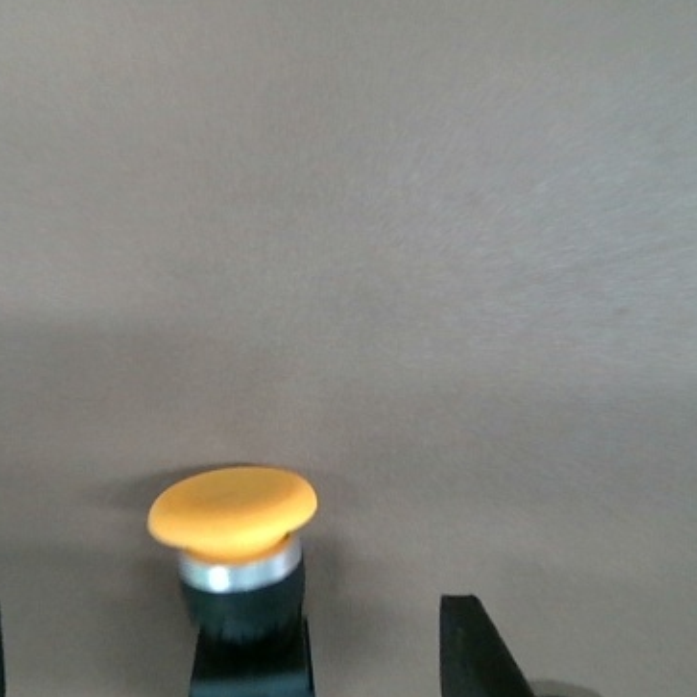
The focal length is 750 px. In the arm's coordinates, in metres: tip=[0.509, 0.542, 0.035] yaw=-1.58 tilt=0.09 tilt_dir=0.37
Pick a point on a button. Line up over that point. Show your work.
Button: at (237, 598)
Spot straight below the gripper: (222, 609)
Error right in the image ≈ 0.004 m
Error up in the image ≈ 0.003 m
Image right, in the arm's axes = (cos(yaw), sin(yaw)) = (cos(-1.58), sin(-1.58)) = (-0.009, -1.000)
Image up, in the arm's axes = (-sin(yaw), cos(yaw)) = (1.000, -0.009)
Move = error right * image right + error up * image up = 0.004 * (-0.009, -1.000) + 0.003 * (1.000, -0.009) = (0.003, -0.004) m
New position = tip + move = (0.509, 0.542) + (0.003, -0.004) = (0.512, 0.538) m
Length of the move = sqrt(0.003^2 + (-0.004)^2) = 0.005 m
Lined up to begin with (within 0.02 m)? 0.005 < 0.02, so yes
